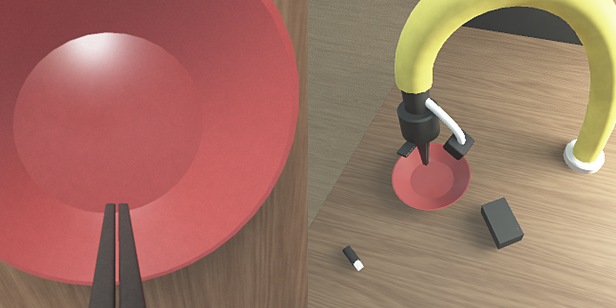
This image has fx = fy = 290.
In this picture, how far from the camera is the plate near (x=101, y=116)?
[a] 14.7 centimeters [b] 6.9 centimeters [c] 31.2 centimeters [d] 3.2 centimeters
a
Which sits further from the lens, the point at (x=6, y=44) or the point at (x=282, y=303)?
[a] the point at (x=282, y=303) [b] the point at (x=6, y=44)
a
Depth estimate for the point at (x=221, y=257), please.
[a] 21.2 centimeters [b] 13.6 centimeters [c] 33.0 centimeters [d] 51.5 centimeters
a
The point at (x=195, y=246) vs the point at (x=150, y=21): is the first one nearer the camera?
[a] Yes [b] No
b
Report the point-to-point distance between the plate near (x=101, y=116) and the point at (x=177, y=125).
[a] 4.0 centimeters [b] 2.0 centimeters
a
Distance of the point at (x=225, y=89) from the lens?
[a] 27.8 centimeters [b] 52.1 centimeters [c] 14.9 centimeters
c
I want to know how far the point at (x=177, y=125) is from the camera.
[a] 9.9 centimeters [b] 15.7 centimeters
b
The point at (x=150, y=21) is how far from the point at (x=282, y=303)?
[a] 2.4 centimeters [b] 24.0 centimeters [c] 11.1 centimeters [d] 5.2 centimeters
b
